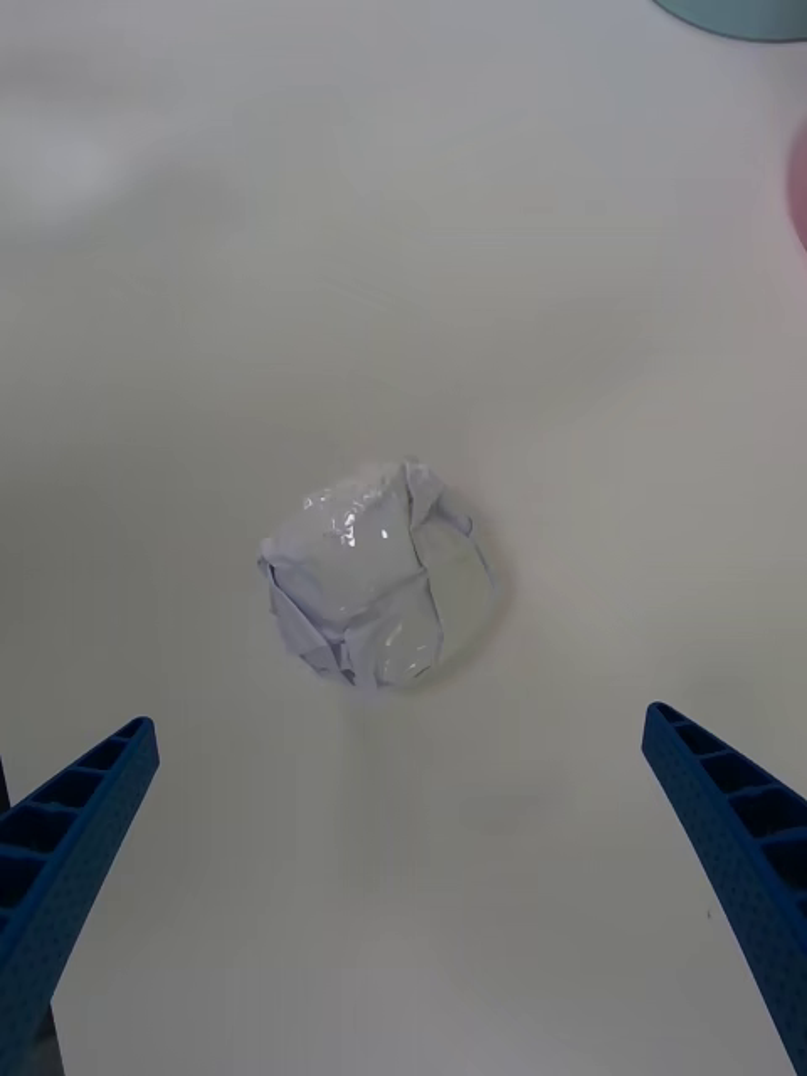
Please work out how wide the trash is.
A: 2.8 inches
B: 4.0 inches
A
